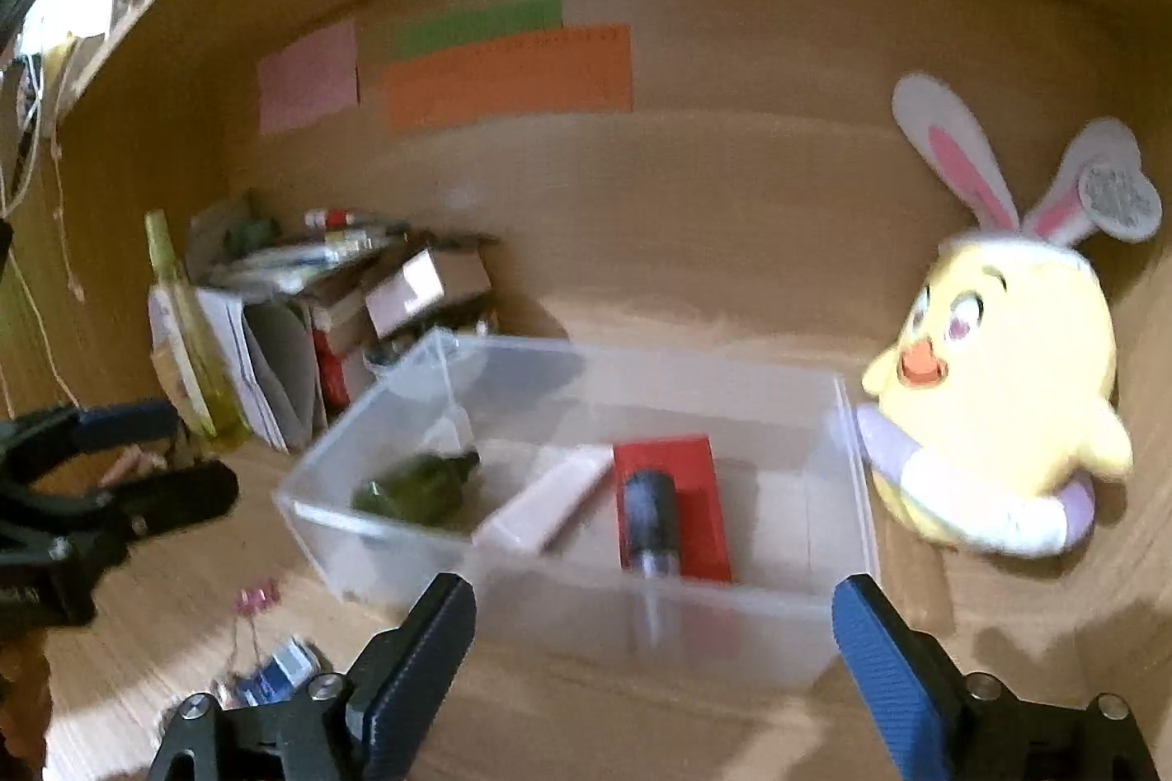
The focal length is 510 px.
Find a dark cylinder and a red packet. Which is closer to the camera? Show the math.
Dark cylinder: at (648, 516), depth ≈ 23.6 cm
Red packet: at (689, 496), depth ≈ 26.9 cm
Comparison: 23.6 < 26.9
Closer to the camera: dark cylinder
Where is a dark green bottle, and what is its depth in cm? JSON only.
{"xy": [413, 487], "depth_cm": 24.2}
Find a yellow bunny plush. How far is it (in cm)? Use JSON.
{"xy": [999, 397], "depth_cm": 19.1}
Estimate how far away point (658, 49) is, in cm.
25.1
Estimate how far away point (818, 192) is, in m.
0.288
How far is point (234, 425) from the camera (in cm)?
33.6
